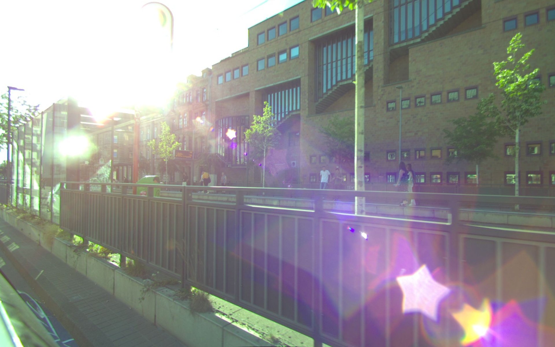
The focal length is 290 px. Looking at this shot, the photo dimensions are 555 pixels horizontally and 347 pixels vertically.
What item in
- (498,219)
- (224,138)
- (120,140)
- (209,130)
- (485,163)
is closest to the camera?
(498,219)

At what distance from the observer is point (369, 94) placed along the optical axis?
2793mm

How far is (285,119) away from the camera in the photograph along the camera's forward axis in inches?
1415

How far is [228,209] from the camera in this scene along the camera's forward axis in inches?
535

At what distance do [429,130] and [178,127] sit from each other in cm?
3811

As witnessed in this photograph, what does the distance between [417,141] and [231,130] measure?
22993 millimetres

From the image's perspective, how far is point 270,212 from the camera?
1163cm

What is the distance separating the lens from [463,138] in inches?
758

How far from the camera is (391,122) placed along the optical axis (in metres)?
25.9

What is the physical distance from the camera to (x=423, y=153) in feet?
90.5

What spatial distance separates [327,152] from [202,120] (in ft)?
77.3

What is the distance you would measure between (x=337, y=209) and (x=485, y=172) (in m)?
15.8

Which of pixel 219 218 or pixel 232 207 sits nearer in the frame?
pixel 219 218

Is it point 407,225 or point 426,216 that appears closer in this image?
point 407,225

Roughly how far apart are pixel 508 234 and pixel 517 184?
5637 millimetres

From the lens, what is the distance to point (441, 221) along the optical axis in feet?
31.4

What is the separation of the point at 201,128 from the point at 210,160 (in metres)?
8.27

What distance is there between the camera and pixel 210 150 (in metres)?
43.7

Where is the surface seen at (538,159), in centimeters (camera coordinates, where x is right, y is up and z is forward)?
(1788, 83, 1939)

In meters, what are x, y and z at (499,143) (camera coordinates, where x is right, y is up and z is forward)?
(16.31, 2.05, 20.84)

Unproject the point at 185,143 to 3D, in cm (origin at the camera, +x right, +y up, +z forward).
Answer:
(-1404, 455, 4630)

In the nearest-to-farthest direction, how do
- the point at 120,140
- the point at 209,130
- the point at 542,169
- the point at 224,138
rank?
the point at 542,169, the point at 224,138, the point at 209,130, the point at 120,140
